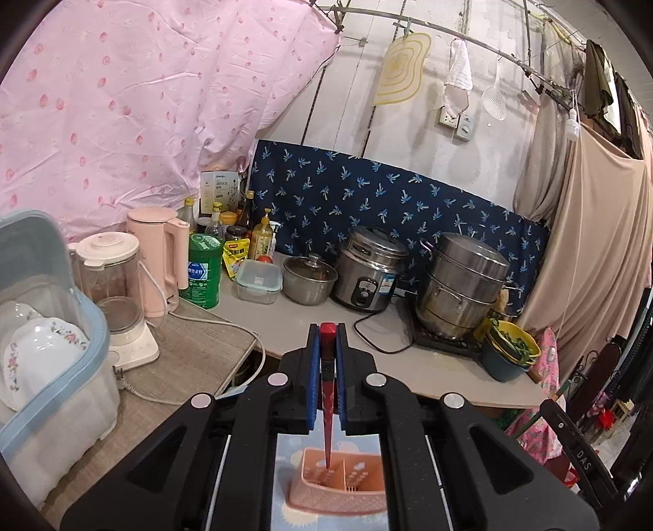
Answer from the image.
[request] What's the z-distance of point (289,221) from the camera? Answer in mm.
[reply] Approx. 1134 mm
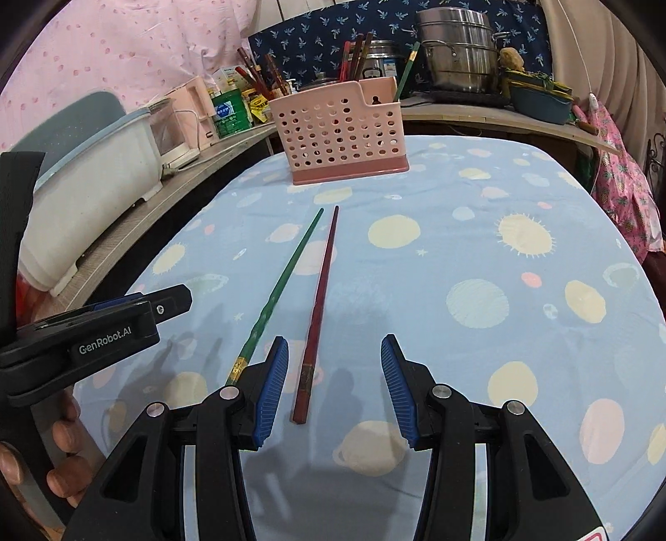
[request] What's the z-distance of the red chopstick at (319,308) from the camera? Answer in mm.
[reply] Approx. 196 mm
